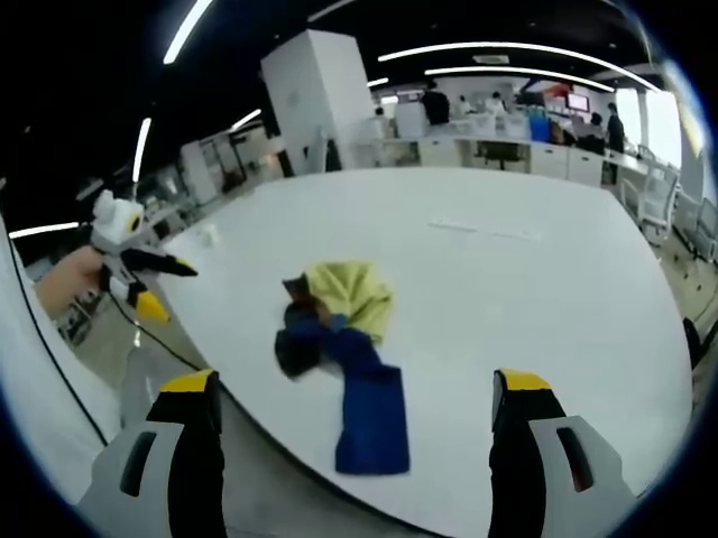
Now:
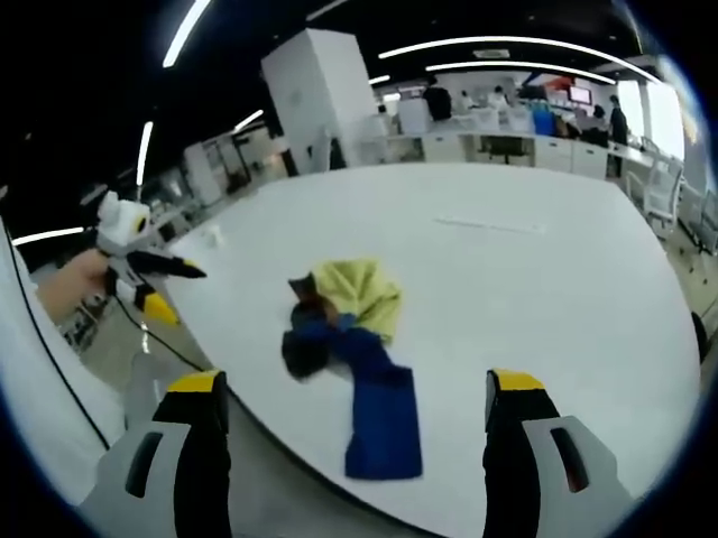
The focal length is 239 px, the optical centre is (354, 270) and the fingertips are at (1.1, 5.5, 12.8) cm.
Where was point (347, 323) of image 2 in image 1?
[339, 324]
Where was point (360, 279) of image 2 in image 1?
[352, 281]
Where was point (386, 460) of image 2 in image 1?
[374, 455]
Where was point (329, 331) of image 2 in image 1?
[321, 331]
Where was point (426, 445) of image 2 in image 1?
[414, 442]
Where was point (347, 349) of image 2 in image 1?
[338, 348]
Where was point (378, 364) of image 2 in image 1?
[368, 363]
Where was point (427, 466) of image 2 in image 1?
[415, 462]
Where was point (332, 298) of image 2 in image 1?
[324, 299]
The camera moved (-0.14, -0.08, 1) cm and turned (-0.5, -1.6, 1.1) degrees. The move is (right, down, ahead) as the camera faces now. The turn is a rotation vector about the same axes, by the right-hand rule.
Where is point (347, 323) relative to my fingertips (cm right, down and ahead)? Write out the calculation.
Same point in image 1: (339, 324)
Lens distortion: small
Corrected for the turn = (339, 324) rotated by (0.5, 1.6, -1.1) degrees = (347, 322)
Parallax in y = 322 - 323 = -1 px, too small to triangulate
Estimated depth ≈ 31.7 cm
Right of the camera ≈ -1.1 cm
Down from the camera ≈ 7.3 cm
Offset = (right, down, depth) - fingertips = (-1.1, 7.3, 31.7) - (1.1, 5.5, 12.8) = (-2.2, 1.8, 18.9) cm
Is that point where the fingertips would close? no
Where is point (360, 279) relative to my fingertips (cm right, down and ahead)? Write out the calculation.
Same point in image 1: (352, 281)
Lens distortion: small
Corrected for the turn = (352, 281) rotated by (0.5, 1.6, -1.1) degrees = (359, 279)
Parallax in x = 359 - 360 = -1 px, too small to triangulate
Estimated depth ≈ 39.1 cm
Right of the camera ≈ 0.9 cm
Down from the camera ≈ 1.6 cm
Offset = (right, down, depth) - fingertips = (0.9, 1.6, 39.1) - (1.1, 5.5, 12.8) = (-0.2, -3.9, 26.3) cm
Is that point where the fingertips would close? no
